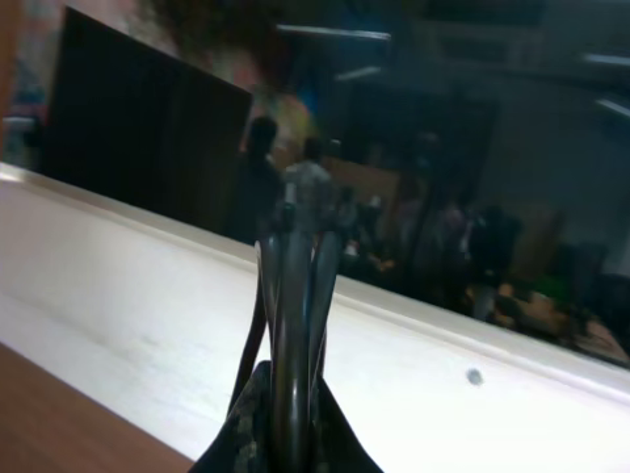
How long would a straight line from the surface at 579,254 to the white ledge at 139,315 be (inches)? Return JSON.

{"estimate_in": 28.6}

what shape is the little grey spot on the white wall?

roughly round

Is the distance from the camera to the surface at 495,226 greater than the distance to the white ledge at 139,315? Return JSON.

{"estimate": false}

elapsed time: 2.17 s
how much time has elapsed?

2.17 seconds have elapsed.

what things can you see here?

there's a black gripper, a white wall with a ledge, dark glass, some blurry people and a few bright lights.

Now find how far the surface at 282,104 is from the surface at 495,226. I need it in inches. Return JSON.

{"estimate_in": 16.5}

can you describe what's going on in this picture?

a dark gripper points up from the bottom of the frame, in front of a white wall or partition. above it is a dark glassy area where blurry people and bright strips of light show up. the view is tilted and there's a strip of brown in the lower left corner.

